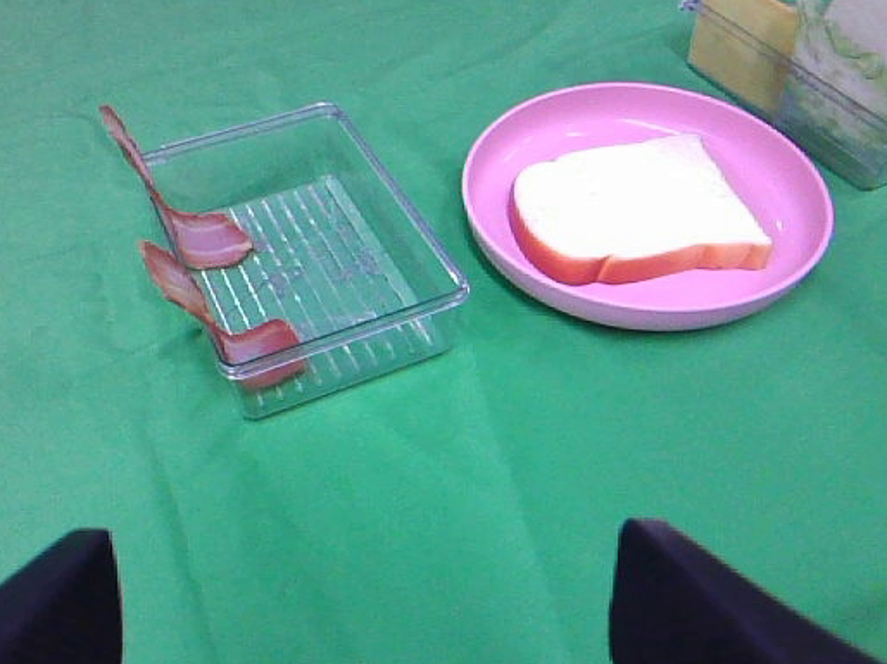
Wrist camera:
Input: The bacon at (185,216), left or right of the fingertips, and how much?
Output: left by 4.2 inches
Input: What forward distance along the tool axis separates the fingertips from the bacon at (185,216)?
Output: approx. 17.1 inches
